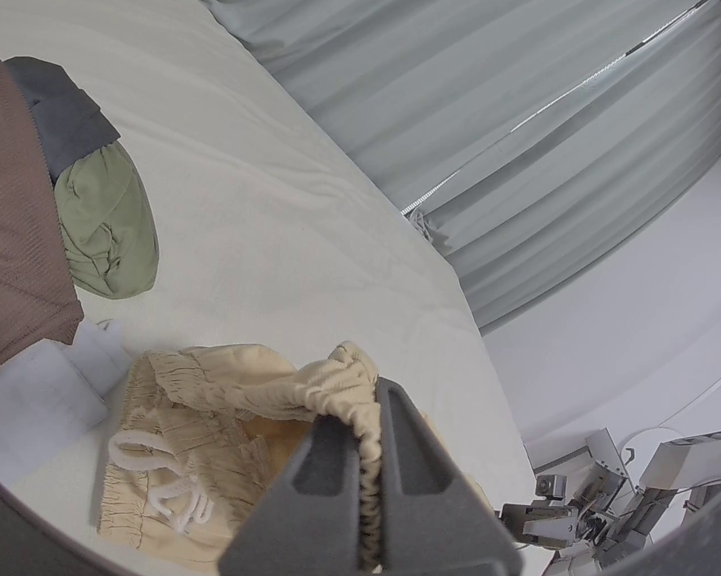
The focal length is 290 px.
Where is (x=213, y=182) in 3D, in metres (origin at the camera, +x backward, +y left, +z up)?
(-0.372, 0.212, 0.144)

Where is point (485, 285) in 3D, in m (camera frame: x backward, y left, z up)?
(-1.819, -0.809, 0.001)

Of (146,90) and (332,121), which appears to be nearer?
(146,90)

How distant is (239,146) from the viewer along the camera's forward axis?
1.537ft

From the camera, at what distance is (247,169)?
1.498 feet

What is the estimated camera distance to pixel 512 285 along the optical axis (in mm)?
1844

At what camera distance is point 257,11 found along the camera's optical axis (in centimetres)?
67.4

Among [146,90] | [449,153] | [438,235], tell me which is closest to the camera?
[146,90]

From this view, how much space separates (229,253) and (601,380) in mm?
2430

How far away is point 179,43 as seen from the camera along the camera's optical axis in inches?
16.76

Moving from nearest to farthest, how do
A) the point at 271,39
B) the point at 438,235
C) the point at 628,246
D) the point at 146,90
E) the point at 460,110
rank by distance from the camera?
the point at 146,90 → the point at 271,39 → the point at 460,110 → the point at 438,235 → the point at 628,246

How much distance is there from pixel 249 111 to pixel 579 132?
56.66 inches

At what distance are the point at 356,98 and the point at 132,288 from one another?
1.067 m

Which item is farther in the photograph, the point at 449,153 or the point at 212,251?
the point at 449,153

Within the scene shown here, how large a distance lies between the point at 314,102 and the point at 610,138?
1.499 metres

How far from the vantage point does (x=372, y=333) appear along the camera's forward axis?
1.798 feet

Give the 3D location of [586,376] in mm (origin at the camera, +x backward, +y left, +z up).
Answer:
(-1759, -1583, -695)

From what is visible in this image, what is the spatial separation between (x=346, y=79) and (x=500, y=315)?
1869mm

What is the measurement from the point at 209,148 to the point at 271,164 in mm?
163

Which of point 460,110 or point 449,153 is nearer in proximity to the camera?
point 460,110

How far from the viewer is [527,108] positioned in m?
1.009

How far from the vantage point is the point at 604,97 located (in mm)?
947

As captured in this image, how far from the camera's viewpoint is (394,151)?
1157mm
